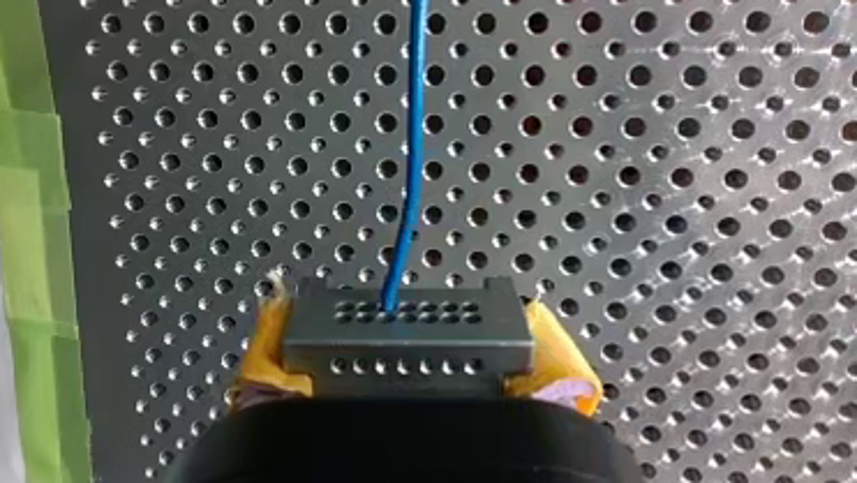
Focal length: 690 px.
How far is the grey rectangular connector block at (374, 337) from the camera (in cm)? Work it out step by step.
True span ≈ 4.0 cm
Endpoints: (285, 339), (529, 336)
Span in pixels = sqrt((529 - 285)^2 + (339 - 336)^2) = 244 px
Depth = focal length * true span / span in pixels = 690 * 4.0 / 244 = 11.3 cm
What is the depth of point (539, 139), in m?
0.286
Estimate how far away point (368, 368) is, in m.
0.115
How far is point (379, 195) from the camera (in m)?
0.304
